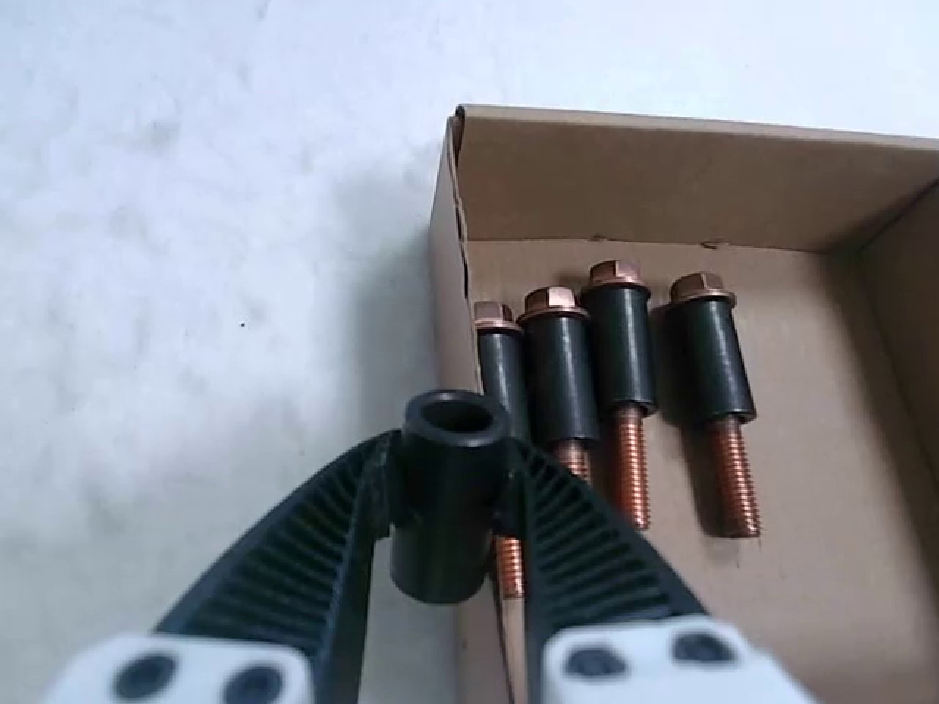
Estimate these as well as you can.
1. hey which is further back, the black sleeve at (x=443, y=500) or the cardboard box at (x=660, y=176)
The cardboard box
